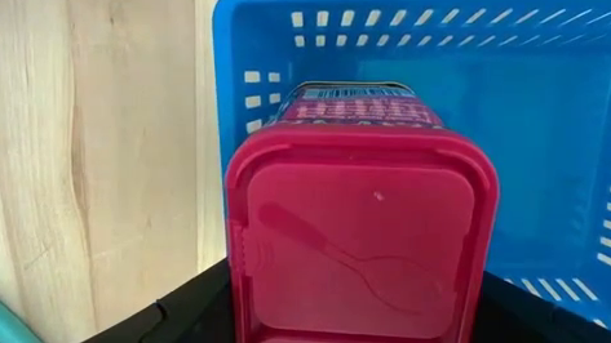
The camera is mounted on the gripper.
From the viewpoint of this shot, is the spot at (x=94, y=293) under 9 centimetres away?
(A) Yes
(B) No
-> B
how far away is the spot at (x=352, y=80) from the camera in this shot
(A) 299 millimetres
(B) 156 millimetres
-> B
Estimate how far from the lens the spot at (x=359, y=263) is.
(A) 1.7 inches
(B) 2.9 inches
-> B
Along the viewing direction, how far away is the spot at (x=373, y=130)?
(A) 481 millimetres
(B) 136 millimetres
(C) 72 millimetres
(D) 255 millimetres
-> C
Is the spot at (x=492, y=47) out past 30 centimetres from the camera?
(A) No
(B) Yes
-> A
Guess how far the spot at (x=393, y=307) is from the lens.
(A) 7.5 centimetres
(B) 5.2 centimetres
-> A
